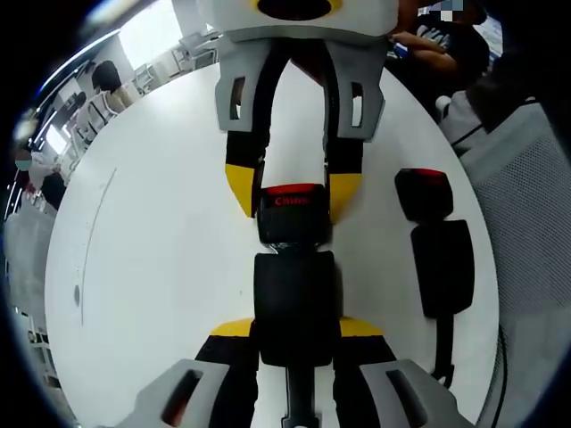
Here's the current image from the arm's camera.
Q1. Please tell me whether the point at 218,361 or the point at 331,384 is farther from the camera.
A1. the point at 331,384

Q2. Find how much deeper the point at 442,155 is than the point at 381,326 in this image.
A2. around 0.057 m

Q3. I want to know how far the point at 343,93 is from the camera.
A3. around 0.081 m

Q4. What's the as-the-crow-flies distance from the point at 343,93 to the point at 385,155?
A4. around 0.116 m

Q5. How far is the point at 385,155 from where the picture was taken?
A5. around 0.174 m

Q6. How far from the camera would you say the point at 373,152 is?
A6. around 0.176 m

